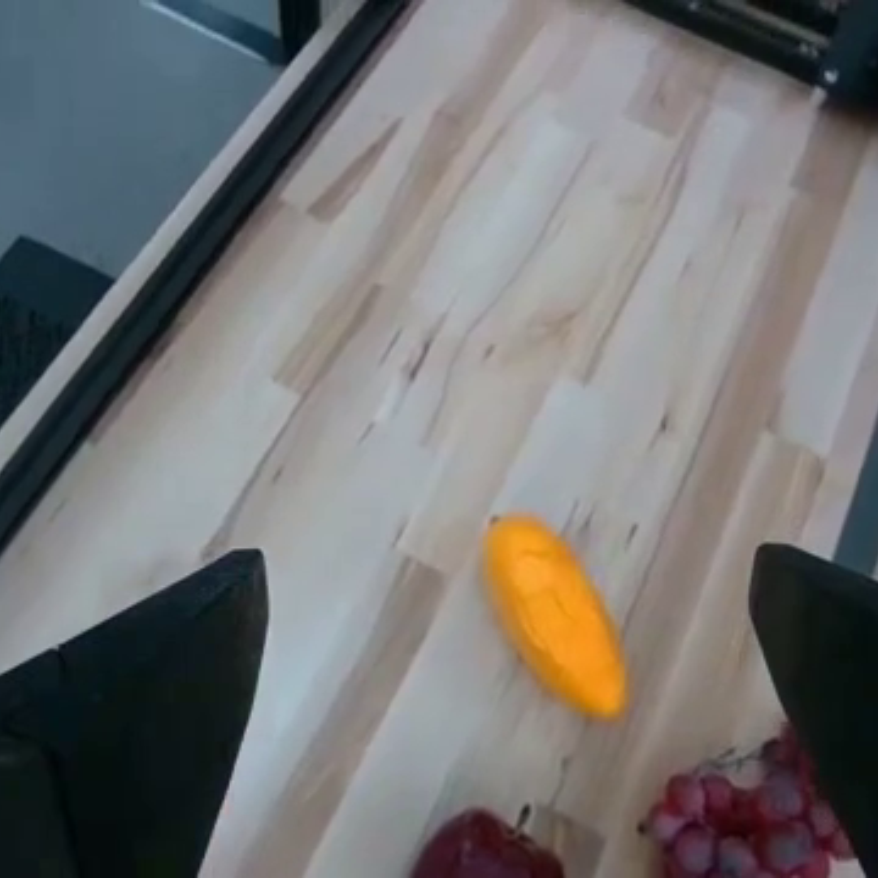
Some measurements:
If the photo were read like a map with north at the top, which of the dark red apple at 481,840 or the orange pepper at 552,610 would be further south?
The dark red apple.
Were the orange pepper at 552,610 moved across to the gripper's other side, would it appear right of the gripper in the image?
No.
